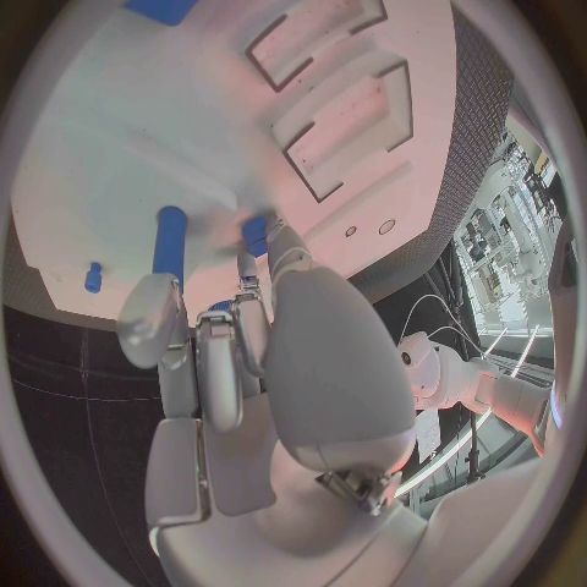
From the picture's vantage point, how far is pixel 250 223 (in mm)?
118

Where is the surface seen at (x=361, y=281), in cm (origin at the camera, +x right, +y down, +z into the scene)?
(14.9, -1.9, 31.5)

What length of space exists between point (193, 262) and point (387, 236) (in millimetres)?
210

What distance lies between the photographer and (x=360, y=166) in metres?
0.080

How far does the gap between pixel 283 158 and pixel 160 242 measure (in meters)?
0.076

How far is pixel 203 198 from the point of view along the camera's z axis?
0.249 feet

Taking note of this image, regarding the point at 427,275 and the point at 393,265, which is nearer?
the point at 393,265

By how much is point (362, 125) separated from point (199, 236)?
115 mm

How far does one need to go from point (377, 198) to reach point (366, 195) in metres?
0.012

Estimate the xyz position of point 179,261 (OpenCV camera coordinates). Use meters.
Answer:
(-0.052, -0.012, 0.068)

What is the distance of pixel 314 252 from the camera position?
165 mm

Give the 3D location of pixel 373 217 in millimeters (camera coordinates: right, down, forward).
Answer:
(82, -59, 140)

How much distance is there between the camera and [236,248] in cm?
13.8

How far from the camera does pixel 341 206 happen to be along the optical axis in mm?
128

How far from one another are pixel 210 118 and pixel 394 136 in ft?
0.313

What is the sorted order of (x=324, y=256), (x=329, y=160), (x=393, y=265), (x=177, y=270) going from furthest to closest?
1. (x=393, y=265)
2. (x=324, y=256)
3. (x=329, y=160)
4. (x=177, y=270)

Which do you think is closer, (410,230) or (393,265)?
(410,230)

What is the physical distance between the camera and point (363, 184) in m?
0.112

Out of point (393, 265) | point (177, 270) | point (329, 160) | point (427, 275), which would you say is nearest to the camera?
point (177, 270)

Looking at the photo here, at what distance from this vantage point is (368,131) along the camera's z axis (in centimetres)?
7.2

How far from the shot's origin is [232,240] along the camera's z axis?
12.8 cm

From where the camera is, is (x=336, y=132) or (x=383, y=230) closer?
(x=336, y=132)

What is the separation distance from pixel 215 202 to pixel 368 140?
92 millimetres
